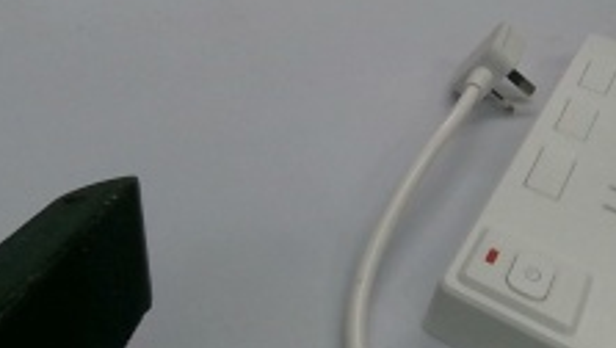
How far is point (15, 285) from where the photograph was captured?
6.8 cm

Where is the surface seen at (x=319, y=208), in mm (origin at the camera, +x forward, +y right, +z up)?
(243, 5, -14)

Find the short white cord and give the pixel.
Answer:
(360, 294)

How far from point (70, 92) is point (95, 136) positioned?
0.120 ft

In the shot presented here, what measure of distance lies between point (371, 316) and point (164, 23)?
0.217 m

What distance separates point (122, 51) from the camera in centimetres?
31.7

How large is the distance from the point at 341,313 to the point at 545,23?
269mm

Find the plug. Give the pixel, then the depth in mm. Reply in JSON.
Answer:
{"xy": [506, 62], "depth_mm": 280}

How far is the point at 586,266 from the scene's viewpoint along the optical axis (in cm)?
19.7

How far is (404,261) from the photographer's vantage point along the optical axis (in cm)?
22.6

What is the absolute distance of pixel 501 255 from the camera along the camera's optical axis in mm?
195

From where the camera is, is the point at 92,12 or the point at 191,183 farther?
the point at 92,12

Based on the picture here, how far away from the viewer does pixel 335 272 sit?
220 mm

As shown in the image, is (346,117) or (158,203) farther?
(346,117)

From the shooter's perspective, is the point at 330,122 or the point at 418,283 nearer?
the point at 418,283

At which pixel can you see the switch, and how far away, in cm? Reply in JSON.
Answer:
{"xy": [531, 280], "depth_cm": 18.7}

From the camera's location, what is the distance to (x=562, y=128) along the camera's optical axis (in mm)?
253

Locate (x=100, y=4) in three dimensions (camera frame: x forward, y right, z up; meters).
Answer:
(0.352, -0.119, 0.098)

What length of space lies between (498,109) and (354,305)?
0.509 feet

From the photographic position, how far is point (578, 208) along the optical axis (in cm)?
21.7
